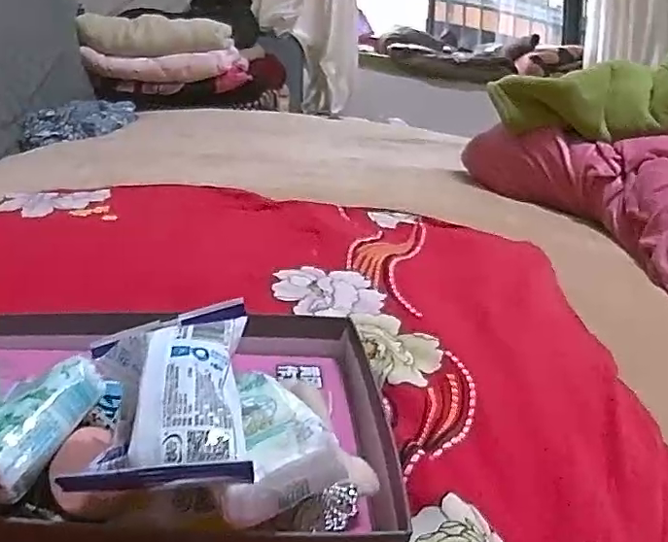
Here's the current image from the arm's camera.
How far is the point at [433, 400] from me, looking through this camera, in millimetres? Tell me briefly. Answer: The point at [433, 400] is at a depth of 396 millimetres.
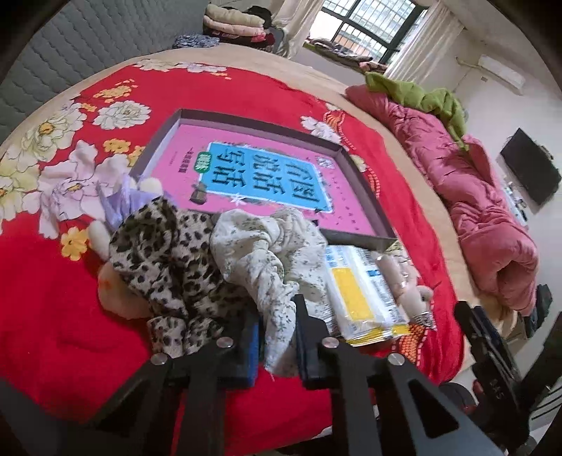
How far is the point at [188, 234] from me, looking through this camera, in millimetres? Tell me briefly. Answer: The point at [188, 234] is at a depth of 112 millimetres.
